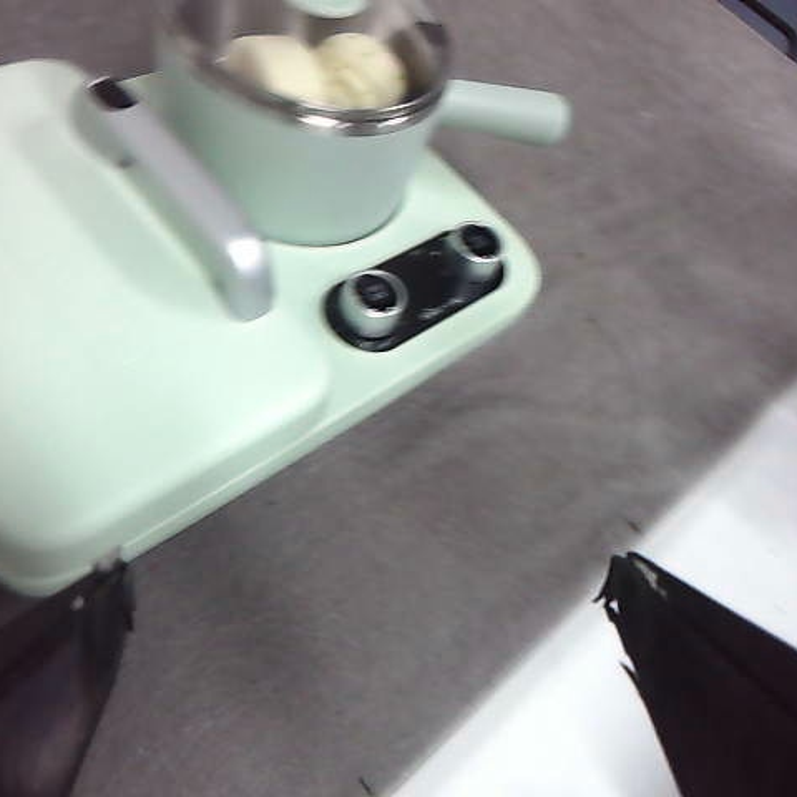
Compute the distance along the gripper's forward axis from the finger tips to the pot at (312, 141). Approximately 27.8 centimetres.
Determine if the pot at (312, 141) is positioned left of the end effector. Yes.
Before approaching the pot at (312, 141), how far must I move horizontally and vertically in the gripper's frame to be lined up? Left by 3.1 centimetres; up by 6.0 centimetres.
